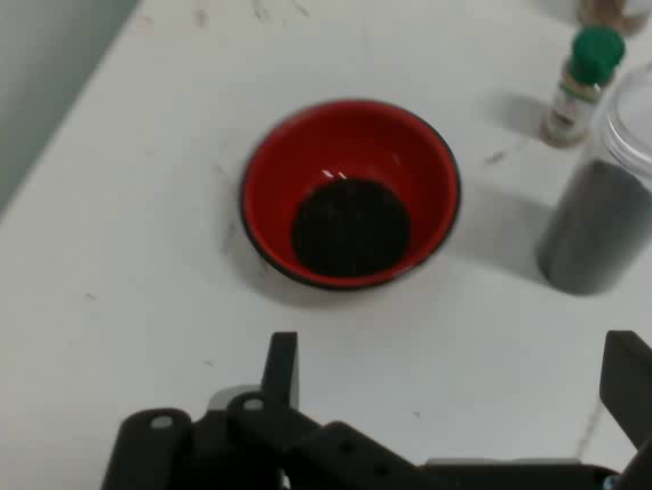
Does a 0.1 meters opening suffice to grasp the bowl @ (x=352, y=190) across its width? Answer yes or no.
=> No
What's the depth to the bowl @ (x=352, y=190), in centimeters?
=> About 53 centimeters
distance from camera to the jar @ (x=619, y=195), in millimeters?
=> About 381 millimeters
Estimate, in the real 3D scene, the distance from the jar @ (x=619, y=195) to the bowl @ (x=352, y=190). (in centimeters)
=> About 21 centimeters
